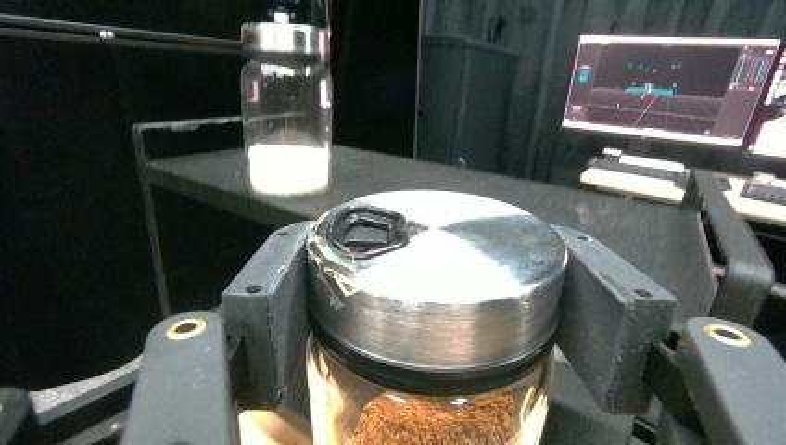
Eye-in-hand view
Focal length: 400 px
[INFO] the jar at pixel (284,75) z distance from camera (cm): 24.6
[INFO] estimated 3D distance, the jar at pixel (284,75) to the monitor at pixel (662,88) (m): 2.075
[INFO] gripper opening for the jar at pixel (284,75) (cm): 5.7
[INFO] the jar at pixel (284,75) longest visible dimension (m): 0.103
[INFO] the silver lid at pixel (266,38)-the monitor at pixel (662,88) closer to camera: silver lid
